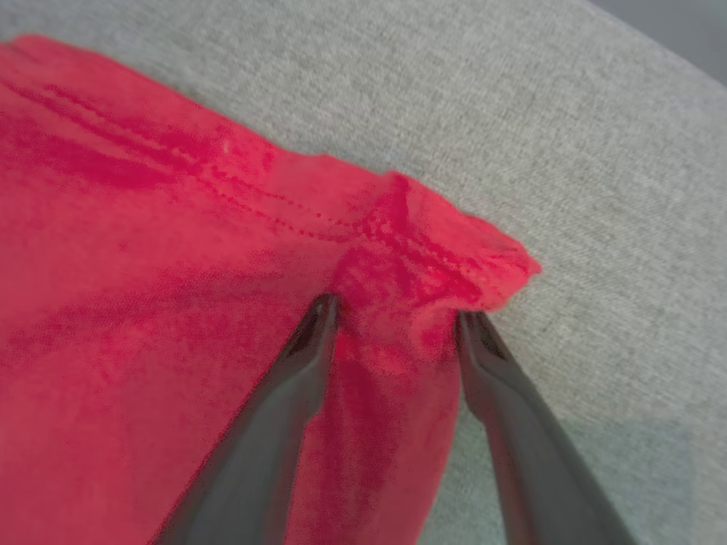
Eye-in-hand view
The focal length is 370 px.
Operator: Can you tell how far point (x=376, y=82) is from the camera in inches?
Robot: ~3.3in.
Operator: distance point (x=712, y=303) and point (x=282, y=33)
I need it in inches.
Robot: ~4.8in.
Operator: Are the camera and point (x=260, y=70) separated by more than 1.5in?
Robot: Yes.
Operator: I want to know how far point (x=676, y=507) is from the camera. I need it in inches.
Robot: ~3.5in.
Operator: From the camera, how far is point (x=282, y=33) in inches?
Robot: ~3.3in.
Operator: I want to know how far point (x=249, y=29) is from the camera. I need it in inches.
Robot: ~3.3in.
